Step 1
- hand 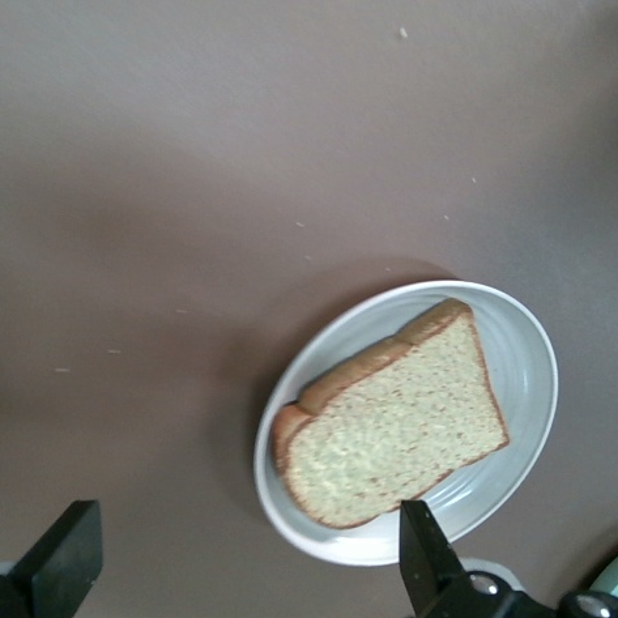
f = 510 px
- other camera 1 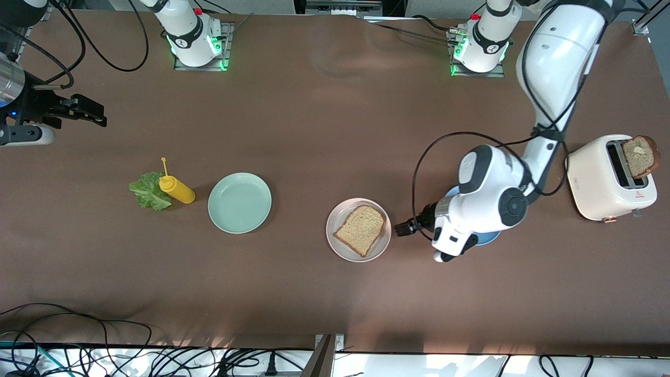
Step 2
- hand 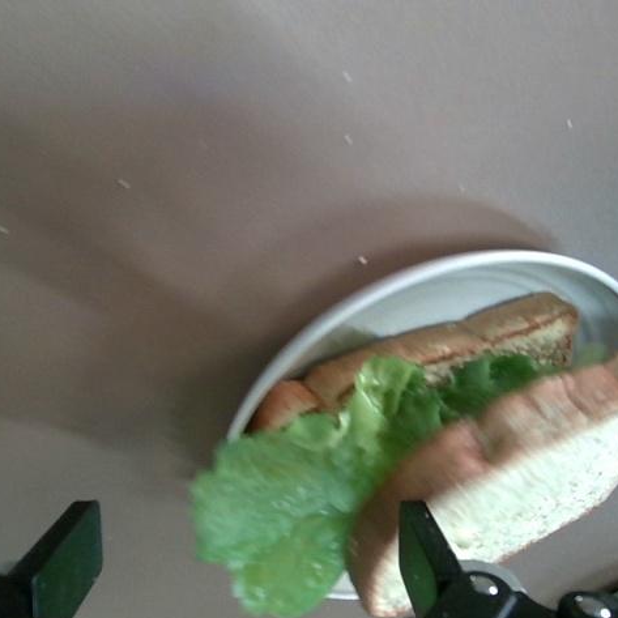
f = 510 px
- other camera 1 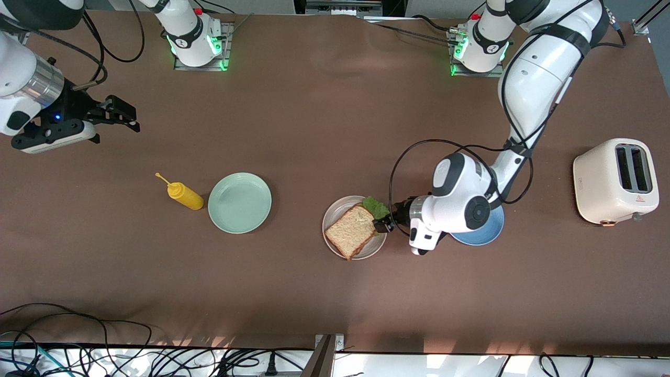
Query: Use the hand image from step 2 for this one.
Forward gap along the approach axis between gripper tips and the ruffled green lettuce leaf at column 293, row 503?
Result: The ruffled green lettuce leaf at column 293, row 503 is 0.9 centimeters ahead.
